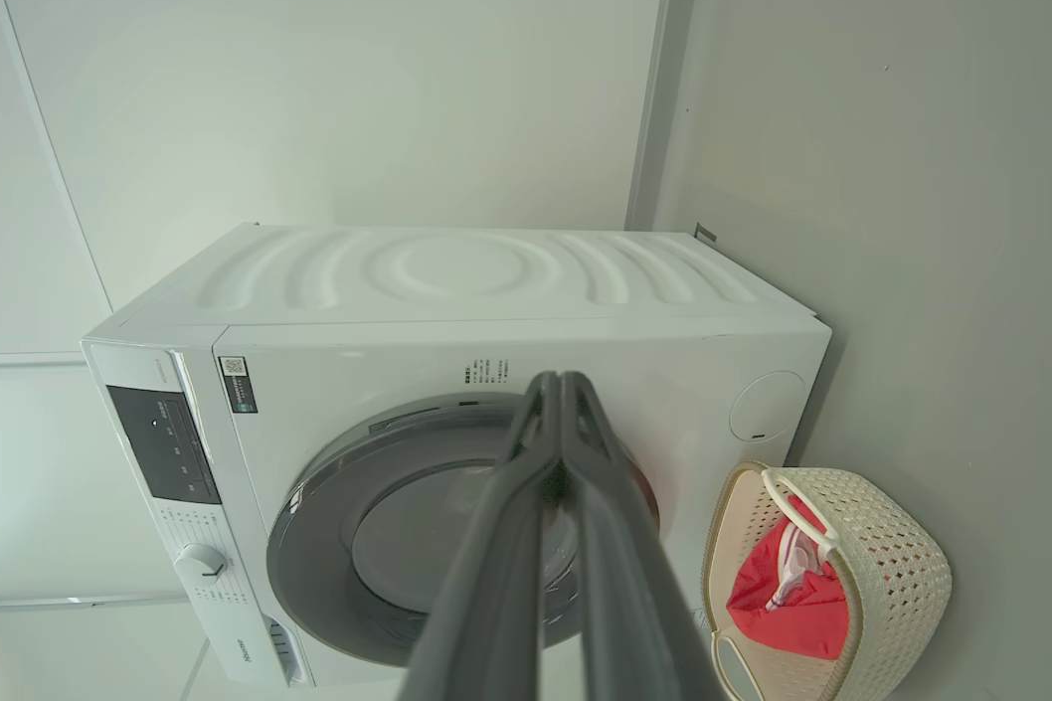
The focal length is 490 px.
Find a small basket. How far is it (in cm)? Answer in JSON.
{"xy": [881, 550], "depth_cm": 46.0}
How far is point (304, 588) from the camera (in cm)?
58.9
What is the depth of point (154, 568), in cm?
133.0
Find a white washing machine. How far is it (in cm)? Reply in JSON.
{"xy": [315, 369], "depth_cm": 50.3}
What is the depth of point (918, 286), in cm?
52.8
